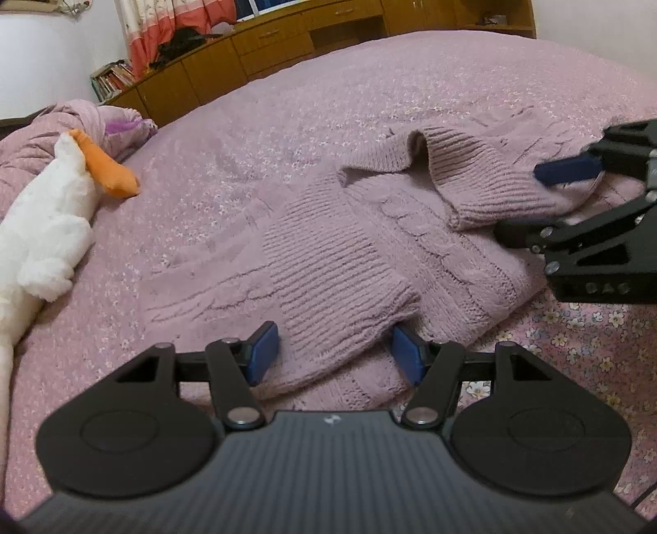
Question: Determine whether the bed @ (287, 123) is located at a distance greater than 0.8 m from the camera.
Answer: nope

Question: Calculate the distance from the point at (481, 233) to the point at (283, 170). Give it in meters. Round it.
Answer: 0.27

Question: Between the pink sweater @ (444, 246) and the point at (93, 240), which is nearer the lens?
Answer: pink sweater @ (444, 246)

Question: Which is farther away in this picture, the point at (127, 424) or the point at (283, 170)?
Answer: point at (283, 170)

